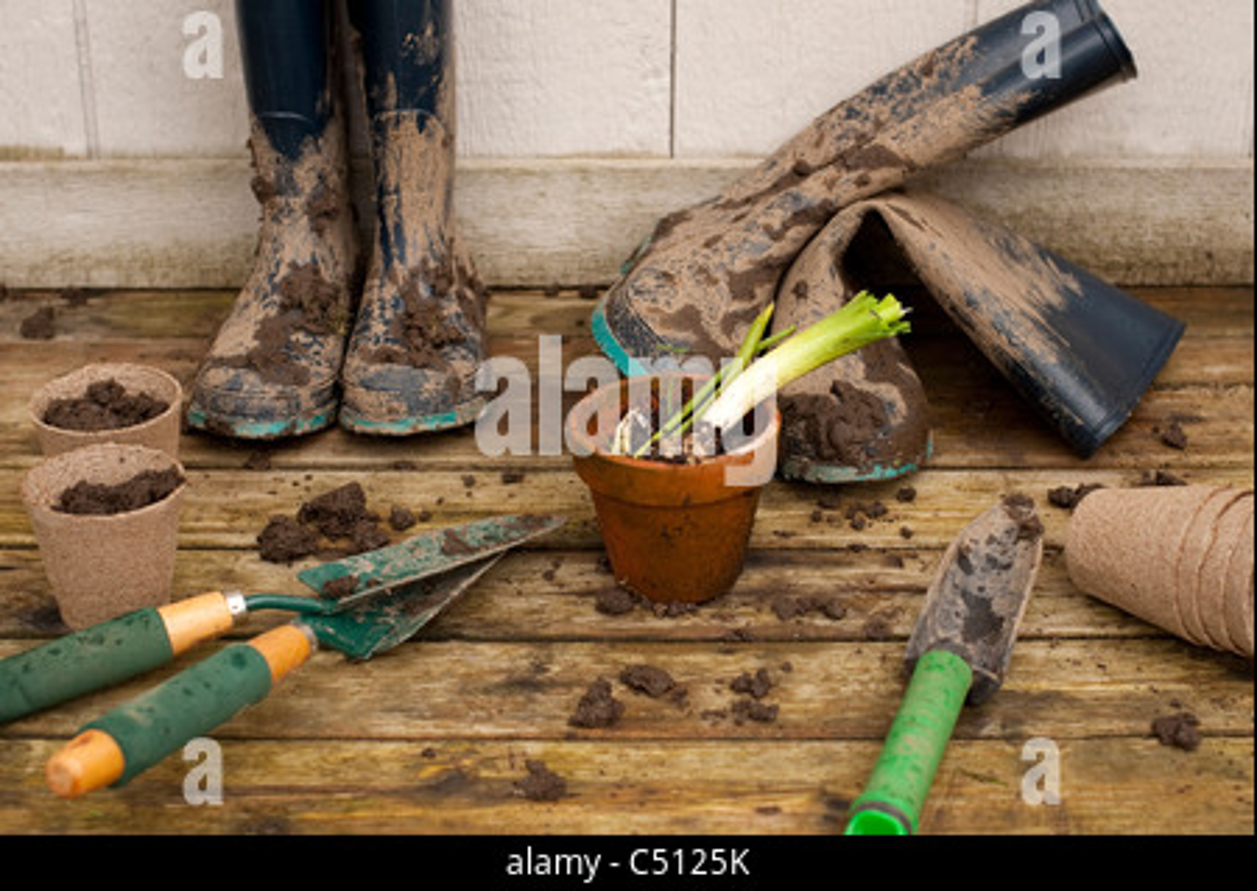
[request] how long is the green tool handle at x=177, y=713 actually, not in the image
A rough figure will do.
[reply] Around 13 centimetres
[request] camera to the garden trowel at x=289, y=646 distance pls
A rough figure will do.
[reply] Around 102 centimetres
